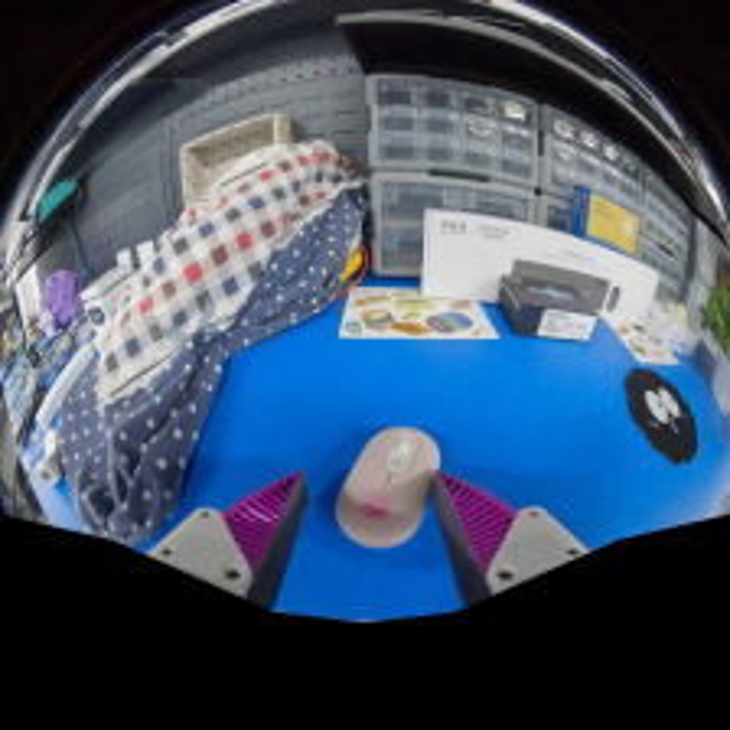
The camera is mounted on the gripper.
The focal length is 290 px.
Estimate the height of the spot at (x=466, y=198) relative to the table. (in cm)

16.3

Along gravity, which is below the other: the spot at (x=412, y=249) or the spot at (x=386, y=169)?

spot at (x=412, y=249)

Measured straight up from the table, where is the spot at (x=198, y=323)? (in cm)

6.3

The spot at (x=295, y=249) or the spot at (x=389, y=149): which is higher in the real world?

spot at (x=389, y=149)

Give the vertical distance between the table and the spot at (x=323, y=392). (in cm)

0.0

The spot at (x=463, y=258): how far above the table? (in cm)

7.5

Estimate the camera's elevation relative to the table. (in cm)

20.4

